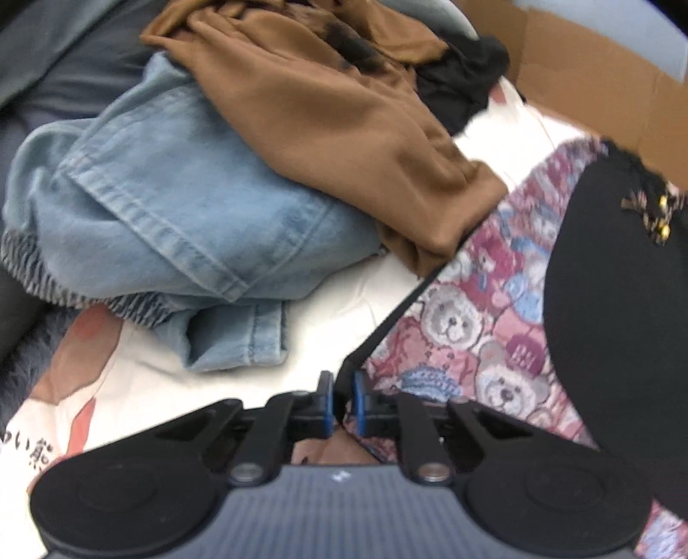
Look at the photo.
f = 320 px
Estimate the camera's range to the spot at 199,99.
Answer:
6.3 inches
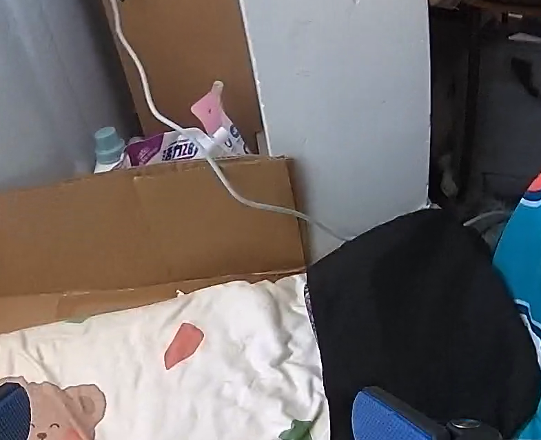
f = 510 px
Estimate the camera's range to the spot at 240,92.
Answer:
39.7 inches
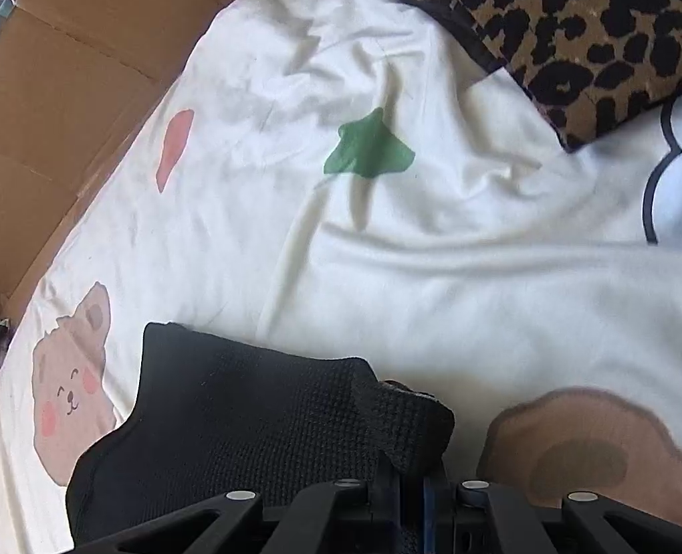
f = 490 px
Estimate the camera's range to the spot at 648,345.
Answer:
5.7 inches
